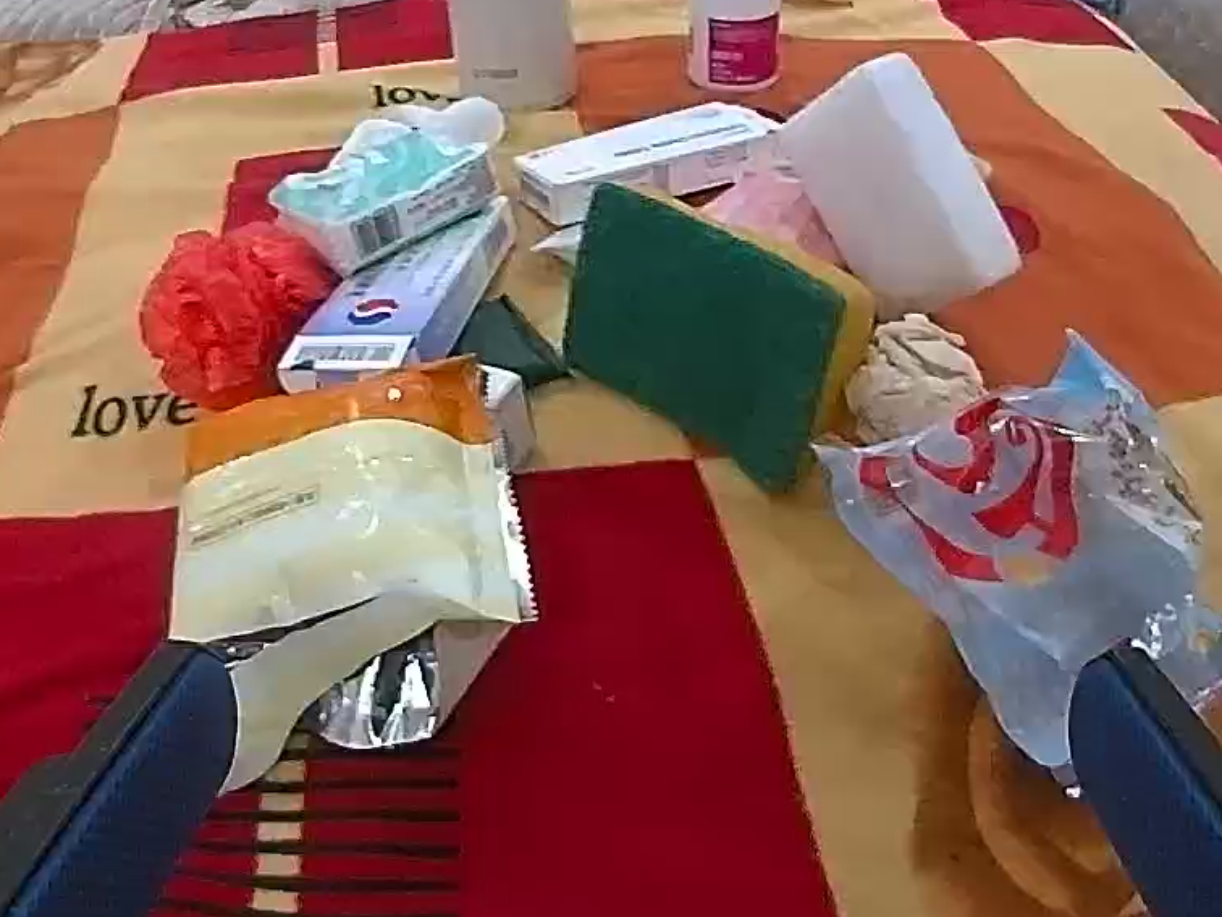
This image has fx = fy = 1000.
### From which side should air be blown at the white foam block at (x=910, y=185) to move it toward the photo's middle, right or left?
right

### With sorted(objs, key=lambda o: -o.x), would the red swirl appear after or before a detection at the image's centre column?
before

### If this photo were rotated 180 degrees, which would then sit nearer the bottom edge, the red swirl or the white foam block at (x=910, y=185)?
the white foam block

